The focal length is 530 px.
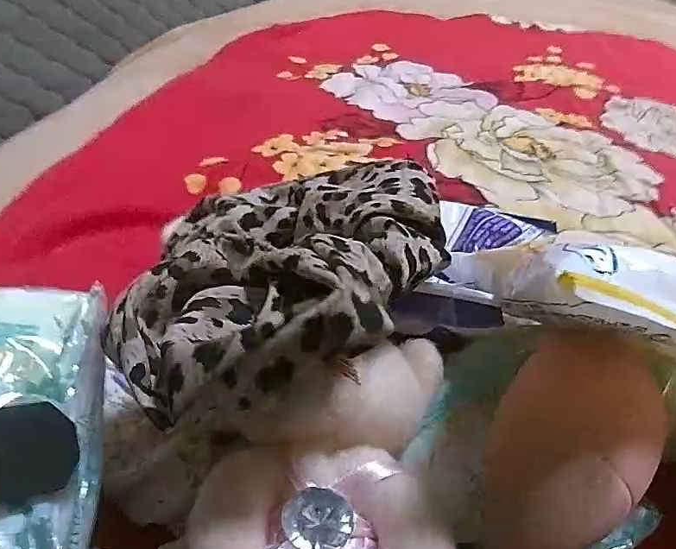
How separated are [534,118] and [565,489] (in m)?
0.34

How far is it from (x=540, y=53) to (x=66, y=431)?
556mm

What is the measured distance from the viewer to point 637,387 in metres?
0.09

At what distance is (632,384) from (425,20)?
632 mm

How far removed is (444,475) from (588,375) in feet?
0.12

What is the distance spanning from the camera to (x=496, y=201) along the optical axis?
256mm

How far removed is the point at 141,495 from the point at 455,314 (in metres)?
0.09

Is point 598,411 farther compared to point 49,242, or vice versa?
point 49,242

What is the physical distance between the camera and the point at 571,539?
0.09 m

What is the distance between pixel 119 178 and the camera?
0.32 m

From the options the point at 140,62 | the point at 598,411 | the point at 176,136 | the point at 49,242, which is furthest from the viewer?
the point at 140,62

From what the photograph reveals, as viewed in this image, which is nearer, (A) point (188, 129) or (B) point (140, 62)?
(A) point (188, 129)

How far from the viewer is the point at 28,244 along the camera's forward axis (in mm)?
277

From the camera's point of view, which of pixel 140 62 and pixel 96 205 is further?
pixel 140 62

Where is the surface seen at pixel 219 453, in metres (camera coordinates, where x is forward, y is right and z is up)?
(0.116, -0.028, -0.041)

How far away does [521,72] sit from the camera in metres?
0.46

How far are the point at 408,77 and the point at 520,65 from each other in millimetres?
117

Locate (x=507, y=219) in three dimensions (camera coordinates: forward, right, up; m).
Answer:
(0.213, 0.069, 0.025)

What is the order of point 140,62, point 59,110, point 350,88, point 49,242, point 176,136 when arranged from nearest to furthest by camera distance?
point 49,242
point 176,136
point 350,88
point 59,110
point 140,62

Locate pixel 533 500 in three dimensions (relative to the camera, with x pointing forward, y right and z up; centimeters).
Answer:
(9.0, 3.8, -4.1)

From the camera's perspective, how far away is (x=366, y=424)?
0.10 metres

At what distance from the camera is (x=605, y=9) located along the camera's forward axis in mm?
928

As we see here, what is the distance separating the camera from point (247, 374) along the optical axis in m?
0.09
